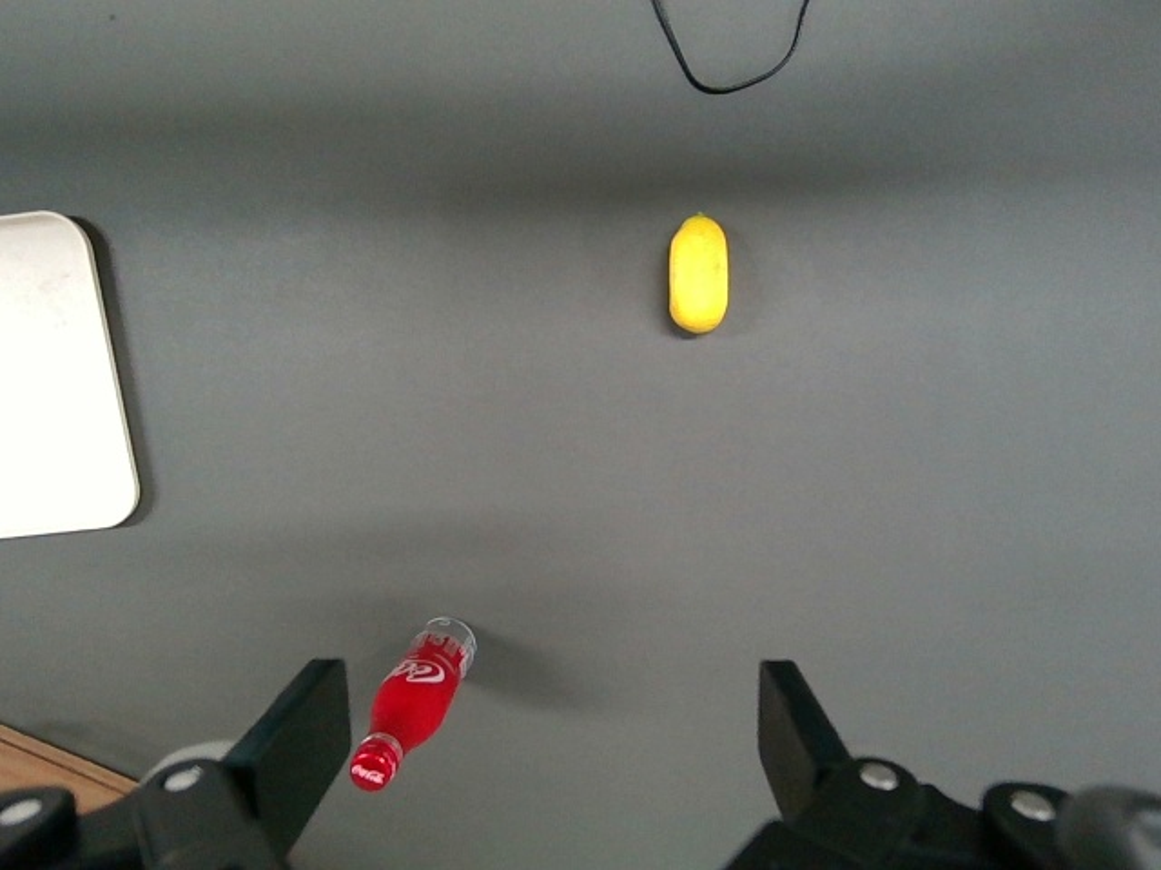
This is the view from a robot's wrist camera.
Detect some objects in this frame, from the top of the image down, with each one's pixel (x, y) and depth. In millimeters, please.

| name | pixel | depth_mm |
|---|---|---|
| yellow plastic capsule | [699, 269] | 505 |
| red soda bottle | [416, 698] | 491 |

